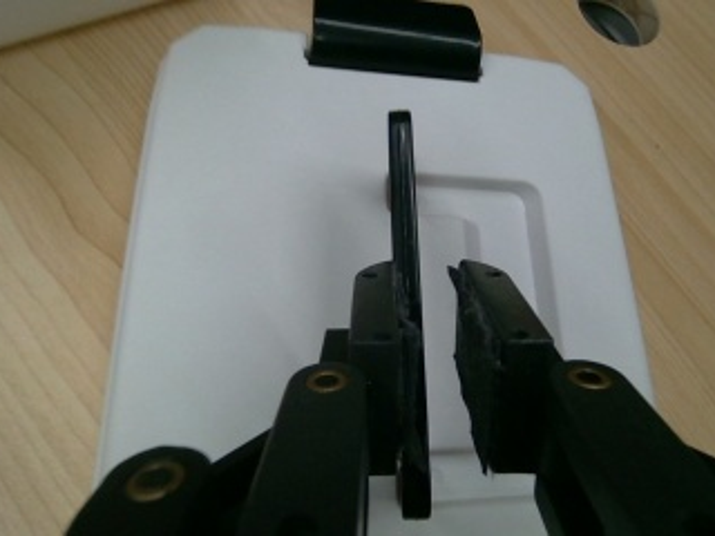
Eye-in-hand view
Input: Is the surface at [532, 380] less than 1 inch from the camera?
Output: Nope
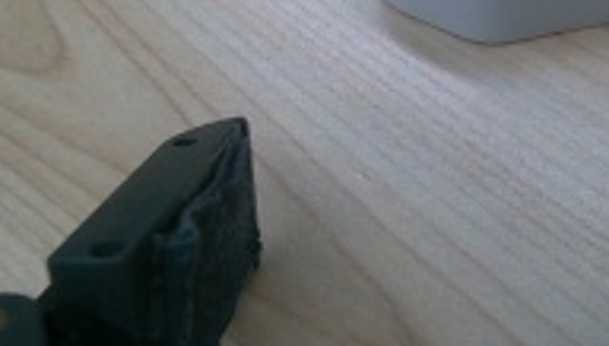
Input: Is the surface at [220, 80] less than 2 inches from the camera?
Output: Nope
